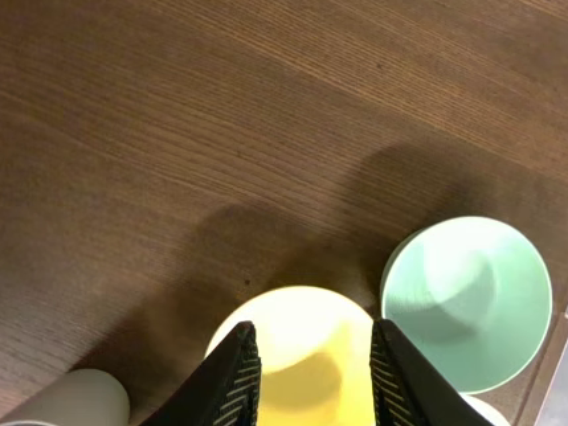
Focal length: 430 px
Q: The green cup sits on which side of the fingers, left or right?
A: Right.
Q: Tell me the gap between the fingertips and the yellow bowl at column 313, row 324. Round it.
A: 23 cm.
Q: Estimate how much forward motion is left before the fingertips draw even with the green cup. Round it.
A: 20 cm.
